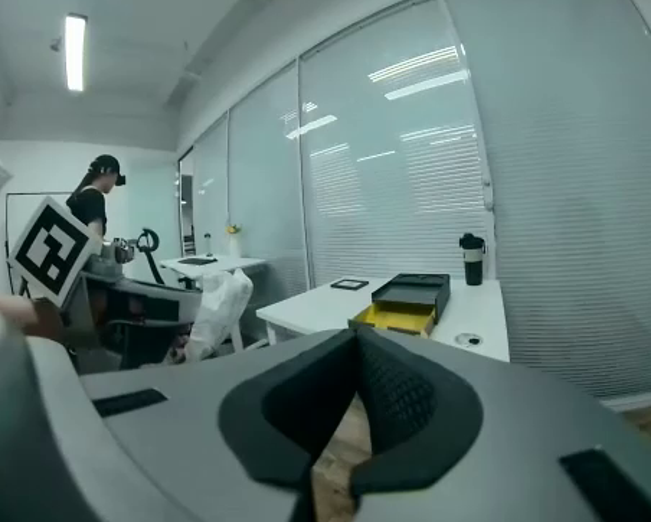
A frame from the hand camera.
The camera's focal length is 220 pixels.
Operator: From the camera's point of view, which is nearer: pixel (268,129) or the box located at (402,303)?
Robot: Looking at pixel (268,129) and the box located at (402,303), the camera sits closer to the box located at (402,303).
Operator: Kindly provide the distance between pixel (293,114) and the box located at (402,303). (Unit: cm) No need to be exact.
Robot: Straight-line distance, pixel (293,114) to the box located at (402,303): 142 centimetres.
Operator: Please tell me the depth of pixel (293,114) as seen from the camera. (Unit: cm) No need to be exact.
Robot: Measured from the camera, pixel (293,114) is 132 centimetres away.
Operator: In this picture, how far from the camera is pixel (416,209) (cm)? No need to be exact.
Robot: Relative to the camera, pixel (416,209) sits at a depth of 92 centimetres.
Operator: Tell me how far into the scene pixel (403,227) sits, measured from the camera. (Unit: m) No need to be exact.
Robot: Seen from the camera, pixel (403,227) lies at a depth of 0.98 metres.
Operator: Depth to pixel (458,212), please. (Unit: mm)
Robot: Pixel (458,212) sits 804 millimetres from the camera.
